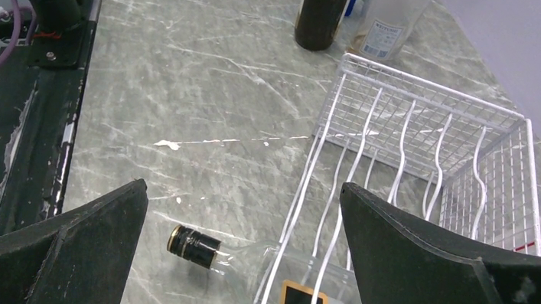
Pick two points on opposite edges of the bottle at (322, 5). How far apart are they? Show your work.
Real size ≈ 6.9 cm
Edges: (302, 0), (344, 11)
Size in the image = sqrt((344 - 302)^2 + (11 - 0)^2) = 43 px
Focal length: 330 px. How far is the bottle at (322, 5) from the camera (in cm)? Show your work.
Depth = focal length * real size / size in the image = 330 * 6.9 / 43 = 53.0 cm
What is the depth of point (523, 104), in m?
0.561
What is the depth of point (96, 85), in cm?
49.0
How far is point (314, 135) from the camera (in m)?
0.485
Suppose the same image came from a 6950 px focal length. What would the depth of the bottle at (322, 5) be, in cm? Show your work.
Depth = focal length * real size / size in the image = 6950 * 6.9 / 43 = 1115.2 cm
